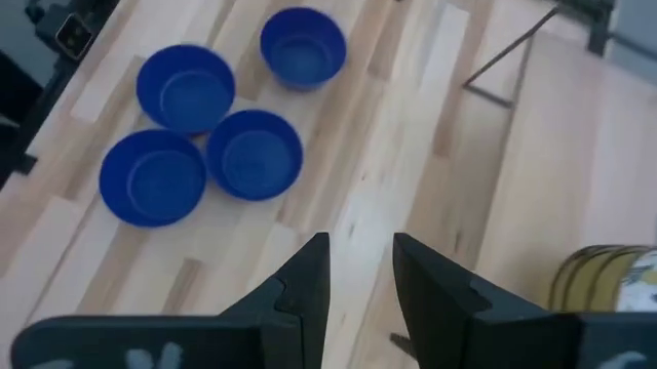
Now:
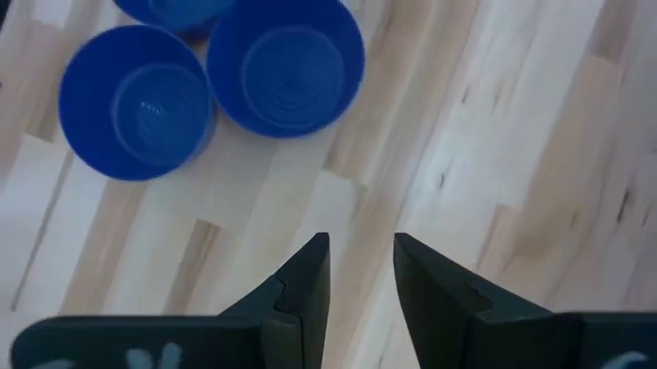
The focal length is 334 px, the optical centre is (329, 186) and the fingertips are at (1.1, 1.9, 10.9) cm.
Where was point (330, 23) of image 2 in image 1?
[282, 131]
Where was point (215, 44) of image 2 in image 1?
[210, 140]
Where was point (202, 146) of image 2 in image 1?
[194, 205]
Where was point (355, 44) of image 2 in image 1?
[298, 145]
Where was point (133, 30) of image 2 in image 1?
[158, 131]
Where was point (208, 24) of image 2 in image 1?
[208, 129]
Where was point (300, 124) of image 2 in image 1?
[261, 192]
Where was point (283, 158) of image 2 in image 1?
[249, 214]
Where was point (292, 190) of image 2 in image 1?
[254, 236]
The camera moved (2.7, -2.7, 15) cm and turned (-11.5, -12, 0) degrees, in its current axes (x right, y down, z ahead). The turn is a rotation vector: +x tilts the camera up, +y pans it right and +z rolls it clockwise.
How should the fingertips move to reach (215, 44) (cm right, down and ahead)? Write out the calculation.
In image 1: (210, 140)
Lens distortion: small
Corrected for the turn = (210, 140) rotated by (11.5, 12, 0) degrees = (281, 73)
Shift in x = 281 - 215 = 66 px
Pixels from centre = 281 - 329 = -48 px
Depth = (focal length * move right - pixels from centre * move ahead) / shift = (334 * 2.7 - (-48) * 15) / 66 = (901.8 - (-720)) / 66 = 1621.8 / 66 = 24.6 cm
Right of the camera ≈ -8.5 cm
Down from the camera ≈ -10.5 cm
Offset = (right, down, depth) - fingertips = (-8.5, -10.5, 24.6) - (1.1, 1.9, 10.9) = (-9.6, -12.4, 13.7) cm
If I closed now, would that point be between the fingertips? no
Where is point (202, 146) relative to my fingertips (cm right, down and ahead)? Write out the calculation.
In image 1: (194, 205)
Lens distortion: small
Corrected for the turn = (194, 205) rotated by (11.5, 12, 0) degrees = (269, 138)
Shift in x = 269 - 202 = 67 px
Pixels from centre = 269 - 329 = -60 px
Depth = (focal length * move right - pixels from centre * move ahead) / shift = (334 * 2.7 - (-60) * 15) / 67 = (901.8 - (-900)) / 67 = 1801.8 / 67 = 26.9 cm
Right of the camera = (x - centre x) * depth / focal length = (202 - 329) * 26.9 / 334 = -10.2 cm
Down from the camera = (y - centre y) * depth / focal length = (146 - 186) * 26.9 / 334 = -3.2 cm
Offset = (right, down, depth) - fingertips = (-10.2, -3.2, 26.9) - (1.1, 1.9, 10.9) = (-11.3, -5.1, 16.0) cm
If I closed now, would that point be between the fingertips? no
